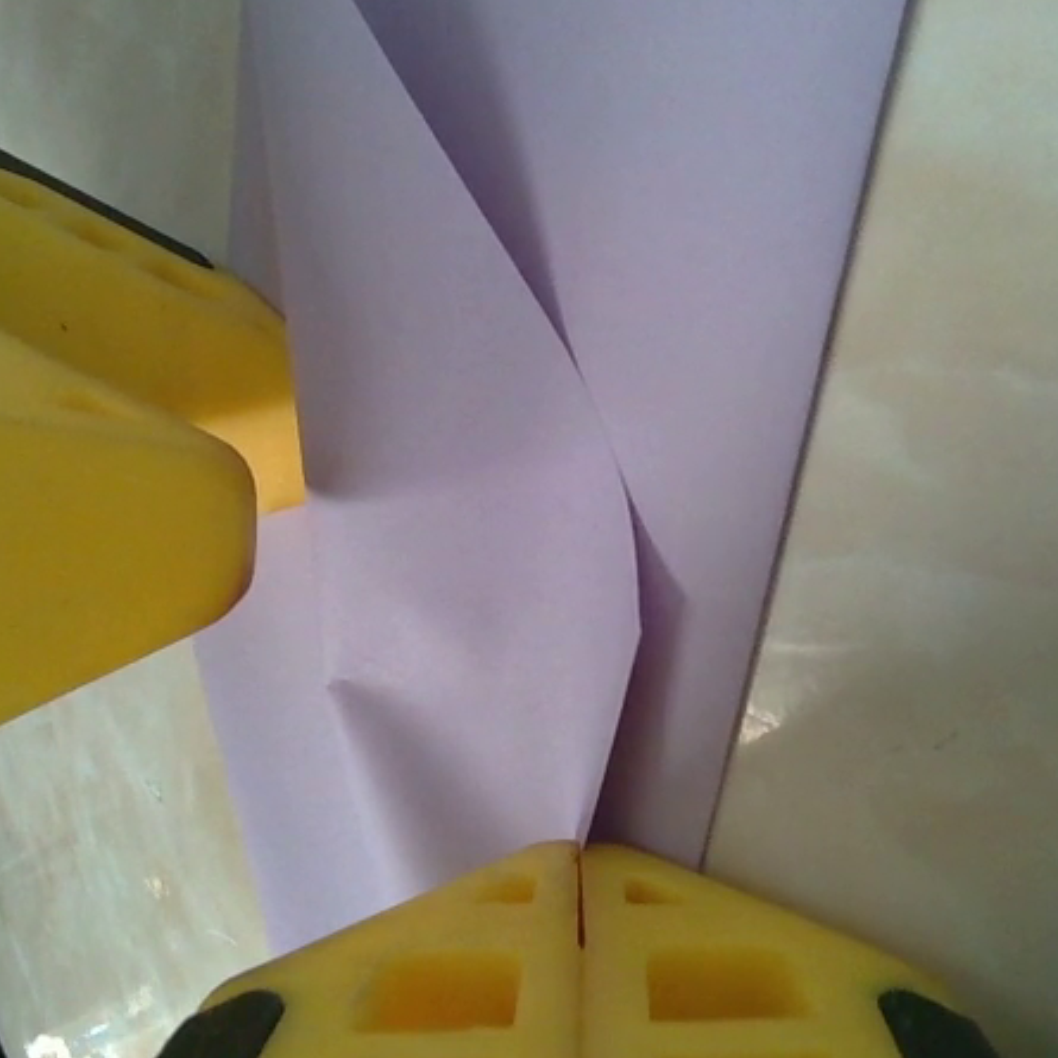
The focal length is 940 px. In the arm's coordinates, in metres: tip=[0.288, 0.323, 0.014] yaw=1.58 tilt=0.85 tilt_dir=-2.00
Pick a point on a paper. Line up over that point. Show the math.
Paper: at (552, 219)
Going straight down, the gripper lands at: (600, 882)
Offset right in the image ≈ -0.004 m
Offset up in the image ≈ 0.066 m
Image right, in the arm's axes = (cos(yaw), sin(yaw)) = (cos(1.58), sin(1.58)) = (-0.009, 1.000)
Image up, in the arm's axes = (-sin(yaw), cos(yaw)) = (-1.000, -0.009)
Move = offset right × image right + offset up × image up = -0.004 × (-0.009, 1.000) + 0.066 × (-1.000, -0.009) = (-0.066, -0.005) m
New position = tip + move = (0.288, 0.323) + (-0.066, -0.005) = (0.222, 0.318) m
Length of the move = √((-0.066)² + (-0.005)²) = 0.066 m
Lined up before moving (within 0.02 m)? 0.066 ≥ 0.02, so no
